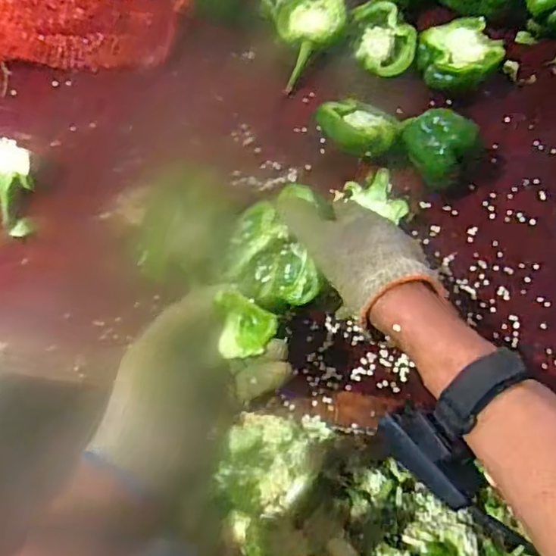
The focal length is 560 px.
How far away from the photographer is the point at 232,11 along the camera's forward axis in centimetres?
56.1

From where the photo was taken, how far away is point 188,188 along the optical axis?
20.16 inches

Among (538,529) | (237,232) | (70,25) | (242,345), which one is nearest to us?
(538,529)

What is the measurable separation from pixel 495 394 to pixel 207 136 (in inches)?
13.80

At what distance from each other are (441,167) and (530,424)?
24.9 cm

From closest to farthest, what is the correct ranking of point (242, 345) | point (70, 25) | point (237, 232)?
point (242, 345)
point (237, 232)
point (70, 25)

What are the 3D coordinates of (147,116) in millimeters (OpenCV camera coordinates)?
(-125, -155, 542)

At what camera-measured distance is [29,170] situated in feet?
1.599

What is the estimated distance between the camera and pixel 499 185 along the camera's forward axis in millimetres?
523

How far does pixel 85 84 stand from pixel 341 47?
9.96 inches

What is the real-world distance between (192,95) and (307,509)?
0.415 metres

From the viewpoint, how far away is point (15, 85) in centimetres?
54.5

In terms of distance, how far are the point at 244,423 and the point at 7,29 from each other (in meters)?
0.457

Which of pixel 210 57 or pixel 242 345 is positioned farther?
pixel 210 57

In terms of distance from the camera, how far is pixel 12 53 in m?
0.535

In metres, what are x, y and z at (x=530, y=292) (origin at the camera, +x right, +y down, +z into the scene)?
(0.217, 0.013, 0.485)

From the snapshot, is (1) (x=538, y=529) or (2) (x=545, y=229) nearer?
(1) (x=538, y=529)

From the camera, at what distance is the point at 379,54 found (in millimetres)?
554

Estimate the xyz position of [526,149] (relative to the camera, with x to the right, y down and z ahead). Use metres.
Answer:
(0.237, -0.123, 0.539)

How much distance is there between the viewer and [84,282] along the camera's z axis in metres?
0.473

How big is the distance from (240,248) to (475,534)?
1.153 ft

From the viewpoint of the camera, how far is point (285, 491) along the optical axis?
1.837ft
